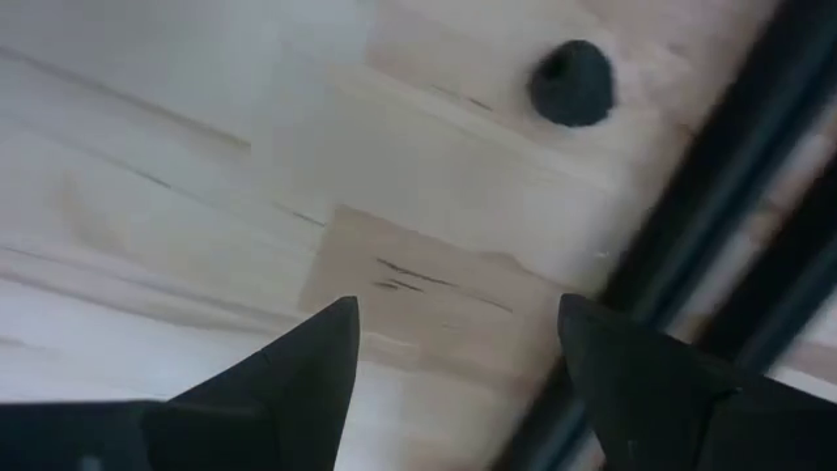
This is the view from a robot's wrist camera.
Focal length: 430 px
| the small dark bumpy fruit at x=570, y=85 span across | 2.4 cm |
| the small dark bumpy fruit at x=570, y=85 observed depth | 12.4 cm |
